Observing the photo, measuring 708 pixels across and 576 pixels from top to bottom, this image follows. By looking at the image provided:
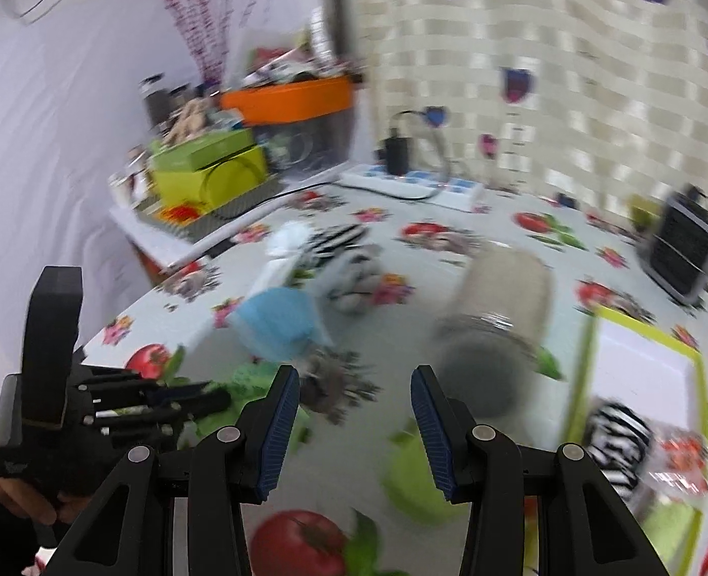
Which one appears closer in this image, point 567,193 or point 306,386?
point 306,386

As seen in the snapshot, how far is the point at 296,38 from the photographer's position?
511 millimetres

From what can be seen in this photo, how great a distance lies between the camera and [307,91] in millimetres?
497

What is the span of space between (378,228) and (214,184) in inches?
12.10

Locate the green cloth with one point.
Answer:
(248, 381)

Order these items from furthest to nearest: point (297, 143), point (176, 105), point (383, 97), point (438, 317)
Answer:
point (176, 105) > point (297, 143) > point (383, 97) > point (438, 317)

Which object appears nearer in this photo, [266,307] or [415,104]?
[266,307]

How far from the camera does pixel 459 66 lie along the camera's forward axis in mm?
415

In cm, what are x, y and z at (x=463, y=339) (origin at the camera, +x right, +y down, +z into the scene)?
(7.1, 3.3, 19.1)

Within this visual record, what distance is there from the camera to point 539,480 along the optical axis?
6.0cm

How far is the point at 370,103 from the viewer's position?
0.586 meters

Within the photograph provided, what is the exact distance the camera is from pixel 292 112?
1.689 ft

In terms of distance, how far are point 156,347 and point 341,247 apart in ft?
0.761

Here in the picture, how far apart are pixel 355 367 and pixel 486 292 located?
0.122 metres

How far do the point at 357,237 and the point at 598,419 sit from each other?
270 mm

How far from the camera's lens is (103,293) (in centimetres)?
88.4

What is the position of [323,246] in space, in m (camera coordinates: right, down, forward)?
(-0.030, -0.040, 0.301)

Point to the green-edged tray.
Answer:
(694, 361)

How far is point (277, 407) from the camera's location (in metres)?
0.092
